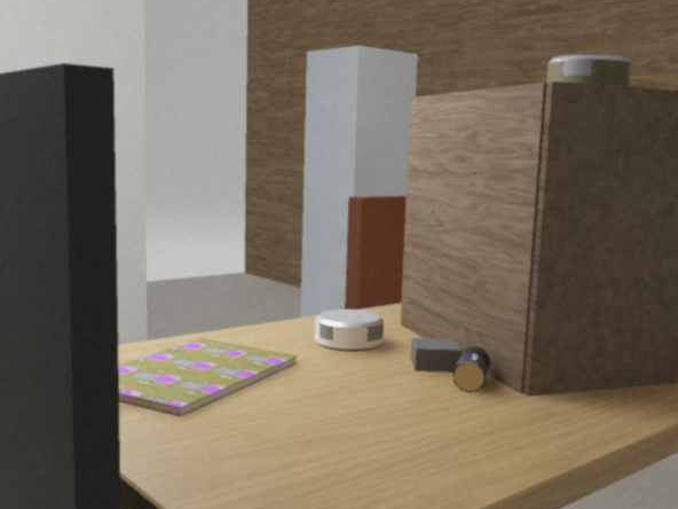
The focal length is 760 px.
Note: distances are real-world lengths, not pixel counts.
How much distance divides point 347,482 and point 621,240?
1.313 ft

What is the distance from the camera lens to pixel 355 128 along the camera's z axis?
2.62m

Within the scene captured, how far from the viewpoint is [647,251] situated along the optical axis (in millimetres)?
788

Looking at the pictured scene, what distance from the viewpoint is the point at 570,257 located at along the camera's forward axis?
0.76 m

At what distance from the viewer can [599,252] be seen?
76.9 centimetres

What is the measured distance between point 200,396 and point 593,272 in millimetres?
408

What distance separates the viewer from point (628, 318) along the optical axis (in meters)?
0.79

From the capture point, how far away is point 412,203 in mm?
1017

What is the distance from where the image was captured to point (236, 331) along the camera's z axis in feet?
3.26

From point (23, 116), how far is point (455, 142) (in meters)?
0.64

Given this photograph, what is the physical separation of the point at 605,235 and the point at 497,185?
4.81 inches

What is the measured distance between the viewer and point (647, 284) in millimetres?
795

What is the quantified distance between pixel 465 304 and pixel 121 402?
39.7cm

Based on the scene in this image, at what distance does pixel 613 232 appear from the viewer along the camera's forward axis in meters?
0.77

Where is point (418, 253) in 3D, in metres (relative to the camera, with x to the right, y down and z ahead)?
(0.105, -0.001, 1.002)

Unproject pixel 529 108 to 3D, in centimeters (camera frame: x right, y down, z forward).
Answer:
(18.8, -14.4, 75.3)

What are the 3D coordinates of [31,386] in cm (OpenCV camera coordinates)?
(-14.2, 6.1, 35.2)

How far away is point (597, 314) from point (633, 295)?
48mm
